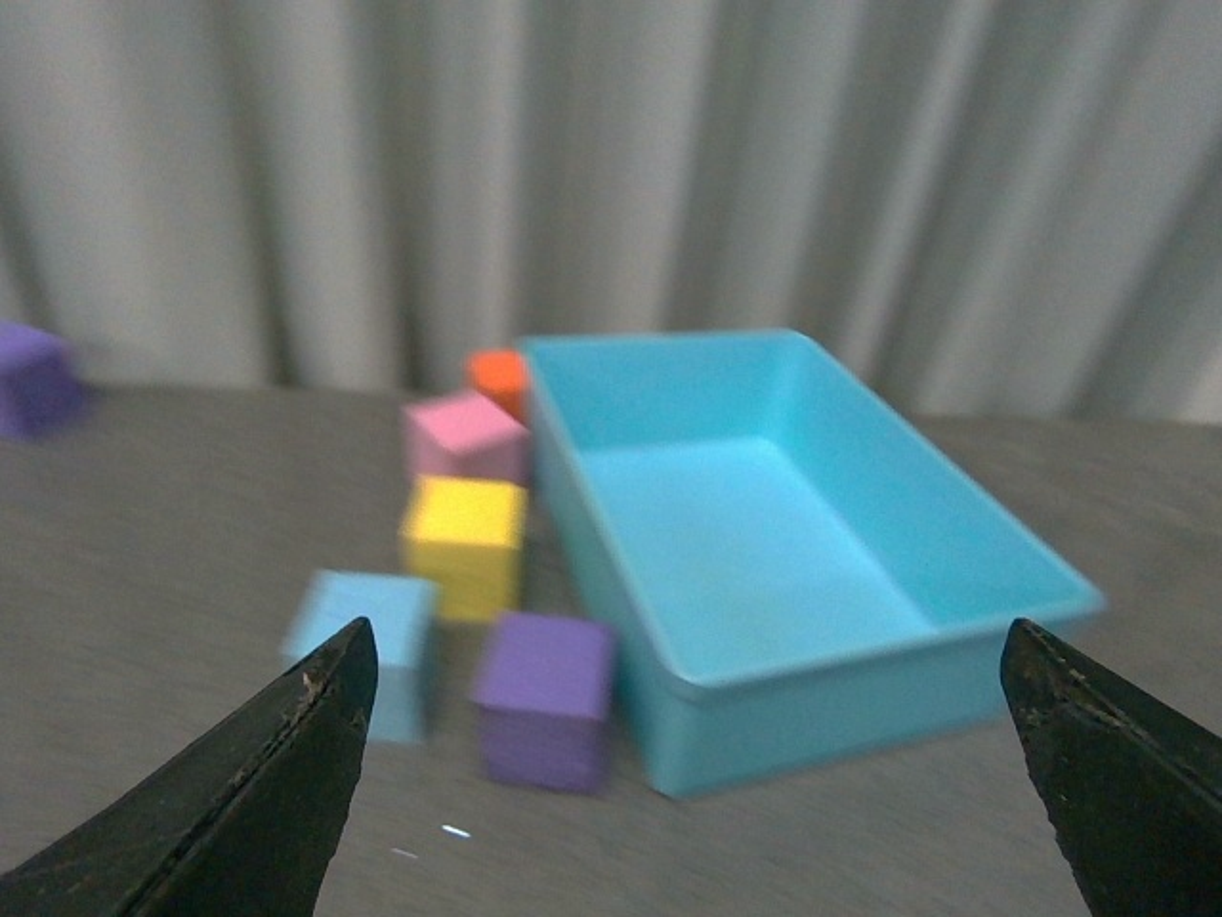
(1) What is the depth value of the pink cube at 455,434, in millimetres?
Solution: 509 millimetres
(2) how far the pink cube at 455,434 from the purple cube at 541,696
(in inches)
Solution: 8.7 inches
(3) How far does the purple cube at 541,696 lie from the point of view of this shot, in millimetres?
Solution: 341 millimetres
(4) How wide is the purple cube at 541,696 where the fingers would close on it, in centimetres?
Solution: 6.1 centimetres
